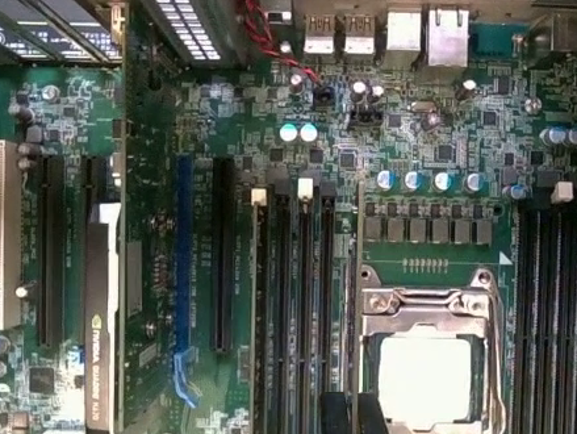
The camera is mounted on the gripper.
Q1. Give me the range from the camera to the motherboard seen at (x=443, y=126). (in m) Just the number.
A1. 0.244

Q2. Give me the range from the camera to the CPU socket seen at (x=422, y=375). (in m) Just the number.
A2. 0.233

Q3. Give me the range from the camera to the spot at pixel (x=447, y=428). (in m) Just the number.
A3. 0.233

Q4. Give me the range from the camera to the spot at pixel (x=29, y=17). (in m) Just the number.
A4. 0.204

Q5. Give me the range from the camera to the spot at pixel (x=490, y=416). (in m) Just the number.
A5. 0.235

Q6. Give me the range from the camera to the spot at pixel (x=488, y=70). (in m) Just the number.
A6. 0.245

